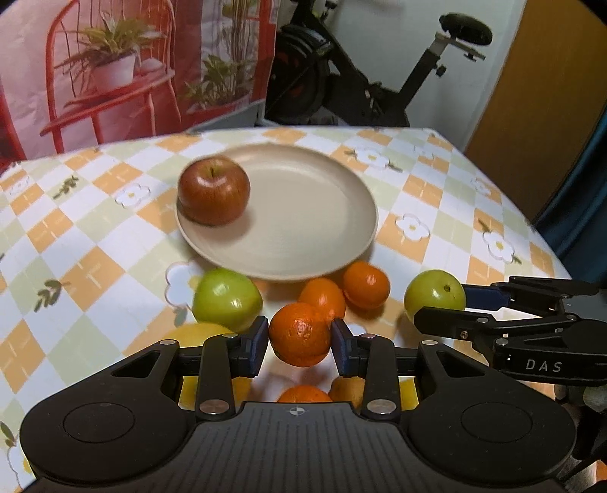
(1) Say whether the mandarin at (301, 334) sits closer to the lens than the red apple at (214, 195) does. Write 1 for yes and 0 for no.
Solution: 1
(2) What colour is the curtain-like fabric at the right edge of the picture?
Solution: The fabric is dark blue.
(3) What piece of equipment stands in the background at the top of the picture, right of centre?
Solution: An exercise bike
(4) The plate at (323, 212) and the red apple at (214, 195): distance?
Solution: 0.117 m.
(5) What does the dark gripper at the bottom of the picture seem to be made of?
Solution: Black plastic
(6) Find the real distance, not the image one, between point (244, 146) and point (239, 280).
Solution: 0.195 m.
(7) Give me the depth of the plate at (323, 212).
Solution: 0.291 m.
